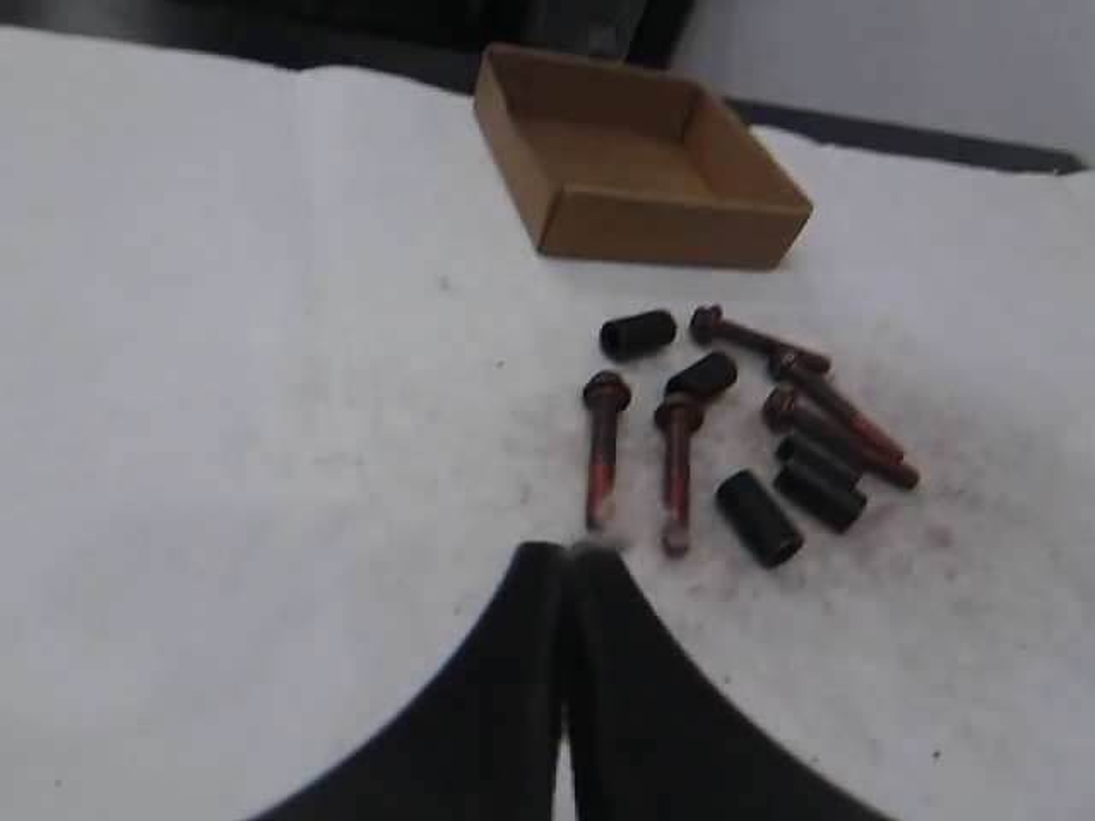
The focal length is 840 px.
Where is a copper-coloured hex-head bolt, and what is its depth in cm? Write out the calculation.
Pixel: (784, 366)
Endpoints: (775, 356), (882, 451)
Span in pixels = sqrt((882 - 775)^2 + (451 - 356)^2) = 143 px
Physical span ≈ 6.7 cm
Depth = focal length * physical span / span in pixels = 840 * 6.7 / 143 = 39.4 cm
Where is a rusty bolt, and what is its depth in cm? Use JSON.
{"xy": [606, 394], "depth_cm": 35.8}
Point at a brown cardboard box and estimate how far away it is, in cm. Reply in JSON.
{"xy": [625, 161], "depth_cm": 55.5}
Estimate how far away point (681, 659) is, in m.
0.087
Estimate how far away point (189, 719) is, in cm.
22.6
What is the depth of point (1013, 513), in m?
0.419
